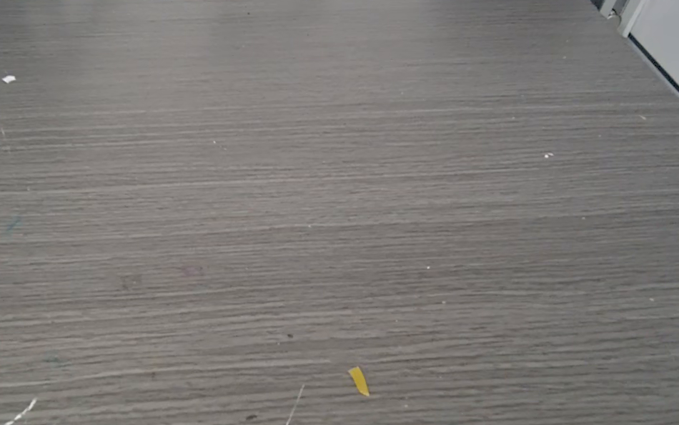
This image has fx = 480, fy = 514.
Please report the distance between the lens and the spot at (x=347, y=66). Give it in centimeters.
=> About 32.9 centimeters
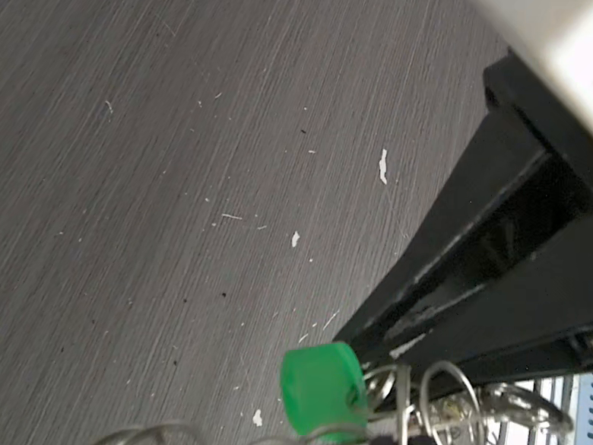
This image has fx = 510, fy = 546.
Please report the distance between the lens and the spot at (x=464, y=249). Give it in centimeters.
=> About 13.1 centimeters
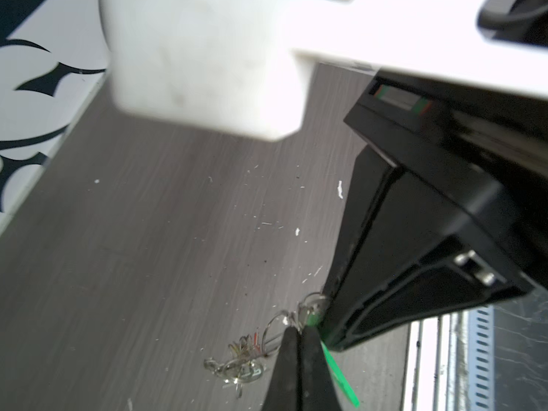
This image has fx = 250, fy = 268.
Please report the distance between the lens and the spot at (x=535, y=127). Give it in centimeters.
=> About 4.8 centimeters
